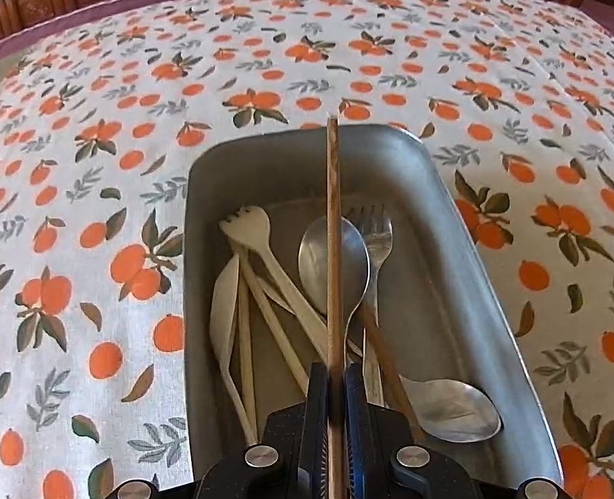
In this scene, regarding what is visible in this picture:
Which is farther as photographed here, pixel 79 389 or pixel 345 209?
pixel 345 209

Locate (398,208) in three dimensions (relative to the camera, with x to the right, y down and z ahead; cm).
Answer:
(5.5, -2.5, 24.4)

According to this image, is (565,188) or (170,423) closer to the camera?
(170,423)

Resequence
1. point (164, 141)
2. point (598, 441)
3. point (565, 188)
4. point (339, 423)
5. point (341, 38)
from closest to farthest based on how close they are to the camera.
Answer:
point (339, 423)
point (598, 441)
point (565, 188)
point (164, 141)
point (341, 38)

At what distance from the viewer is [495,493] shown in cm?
6.7

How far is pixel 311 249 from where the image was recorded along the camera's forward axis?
208 millimetres

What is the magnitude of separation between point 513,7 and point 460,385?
2.072ft

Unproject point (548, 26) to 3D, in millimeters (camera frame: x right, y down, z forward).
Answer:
(358, -349, 479)

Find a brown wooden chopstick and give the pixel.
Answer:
(333, 248)

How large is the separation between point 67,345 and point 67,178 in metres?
0.15

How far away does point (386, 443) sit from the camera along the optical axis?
8.1cm

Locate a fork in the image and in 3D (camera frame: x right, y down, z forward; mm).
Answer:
(376, 228), at (38, -12, 223)

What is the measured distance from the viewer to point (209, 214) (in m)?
0.21

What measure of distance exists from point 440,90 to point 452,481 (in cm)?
34.1

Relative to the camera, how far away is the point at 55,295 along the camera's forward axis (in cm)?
22.0

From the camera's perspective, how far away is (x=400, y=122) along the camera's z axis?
0.30 meters

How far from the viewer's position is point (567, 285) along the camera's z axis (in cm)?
21.0

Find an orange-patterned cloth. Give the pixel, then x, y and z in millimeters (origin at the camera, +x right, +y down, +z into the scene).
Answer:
[4, 288], at (-209, 23, 226)

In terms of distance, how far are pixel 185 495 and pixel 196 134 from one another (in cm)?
27.7

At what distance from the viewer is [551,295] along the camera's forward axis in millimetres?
207

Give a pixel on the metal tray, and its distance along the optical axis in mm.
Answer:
(478, 274), 158 mm
